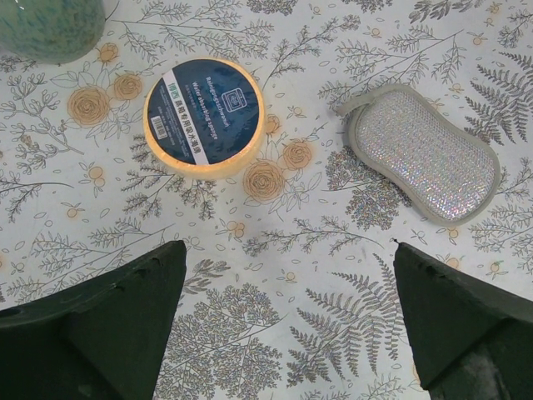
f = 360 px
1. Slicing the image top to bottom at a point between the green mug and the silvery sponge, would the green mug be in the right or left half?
left
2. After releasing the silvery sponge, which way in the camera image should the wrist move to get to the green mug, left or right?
left
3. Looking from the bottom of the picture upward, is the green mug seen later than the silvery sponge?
yes
